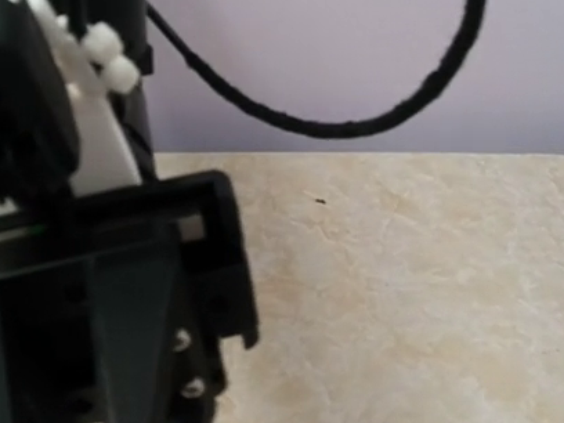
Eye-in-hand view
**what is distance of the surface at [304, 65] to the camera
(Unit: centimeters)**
It's roughly 75.3 cm from the lens.

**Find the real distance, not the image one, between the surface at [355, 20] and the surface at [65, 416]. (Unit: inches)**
Somewhere around 24.3 in.

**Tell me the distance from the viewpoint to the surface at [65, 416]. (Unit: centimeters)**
Around 18.2 cm.

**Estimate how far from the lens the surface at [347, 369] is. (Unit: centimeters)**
The depth is 52.8 cm.

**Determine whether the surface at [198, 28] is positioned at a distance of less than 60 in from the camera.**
Yes

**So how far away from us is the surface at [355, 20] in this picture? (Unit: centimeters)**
It's about 72.7 cm away.

